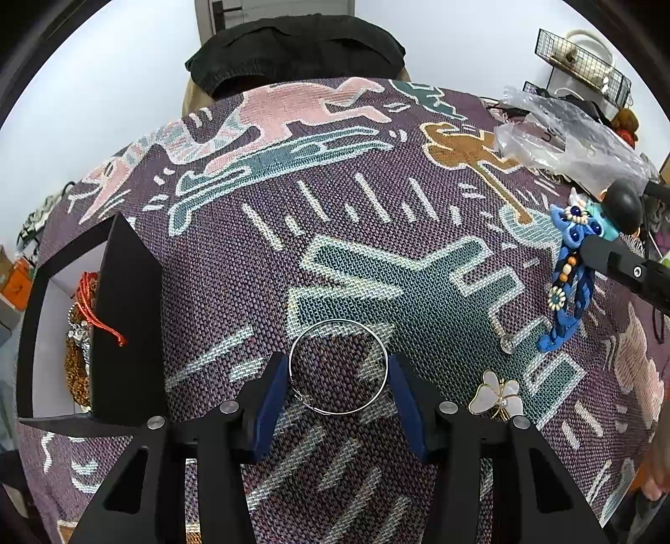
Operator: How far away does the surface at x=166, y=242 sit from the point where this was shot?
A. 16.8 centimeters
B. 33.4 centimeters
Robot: A
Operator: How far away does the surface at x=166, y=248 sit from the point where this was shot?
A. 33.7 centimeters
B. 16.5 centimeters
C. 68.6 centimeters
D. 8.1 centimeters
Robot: B
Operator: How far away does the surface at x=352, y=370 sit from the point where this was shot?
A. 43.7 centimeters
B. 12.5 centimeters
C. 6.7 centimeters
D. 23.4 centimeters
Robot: B
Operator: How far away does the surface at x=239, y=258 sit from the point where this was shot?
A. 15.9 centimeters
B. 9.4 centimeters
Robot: A
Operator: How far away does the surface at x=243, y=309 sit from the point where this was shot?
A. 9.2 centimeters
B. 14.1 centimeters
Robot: B
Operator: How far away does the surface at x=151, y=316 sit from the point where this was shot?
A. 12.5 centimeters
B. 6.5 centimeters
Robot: A
